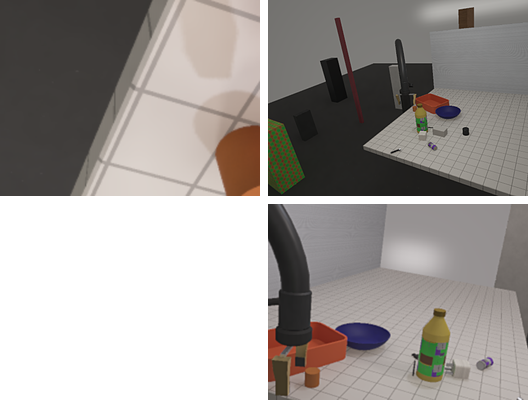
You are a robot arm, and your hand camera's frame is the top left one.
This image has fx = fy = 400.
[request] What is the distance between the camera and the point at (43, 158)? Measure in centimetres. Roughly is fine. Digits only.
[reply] 119
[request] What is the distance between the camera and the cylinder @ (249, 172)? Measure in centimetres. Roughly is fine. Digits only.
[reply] 16
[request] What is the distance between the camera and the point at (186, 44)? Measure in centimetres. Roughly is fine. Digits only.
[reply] 16
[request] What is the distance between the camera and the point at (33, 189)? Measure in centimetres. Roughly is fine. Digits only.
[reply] 127
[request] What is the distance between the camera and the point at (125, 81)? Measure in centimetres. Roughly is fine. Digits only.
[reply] 18
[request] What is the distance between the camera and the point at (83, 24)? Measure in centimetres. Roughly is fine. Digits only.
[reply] 93
